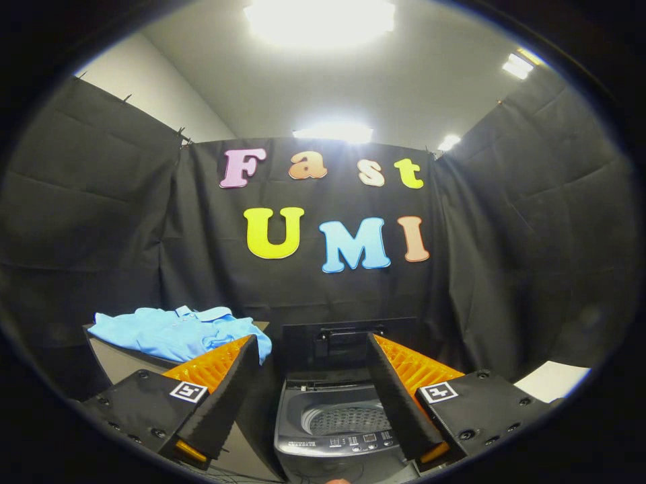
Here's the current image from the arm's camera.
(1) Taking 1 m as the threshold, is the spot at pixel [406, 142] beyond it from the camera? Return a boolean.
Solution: True
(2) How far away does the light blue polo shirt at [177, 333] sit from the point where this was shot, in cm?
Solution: 31.8 cm
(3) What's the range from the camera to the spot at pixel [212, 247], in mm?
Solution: 1022 mm
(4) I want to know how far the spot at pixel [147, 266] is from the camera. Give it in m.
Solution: 0.796 m
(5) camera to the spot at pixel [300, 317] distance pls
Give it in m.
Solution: 1.004 m
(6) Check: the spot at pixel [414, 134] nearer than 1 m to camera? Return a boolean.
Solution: False
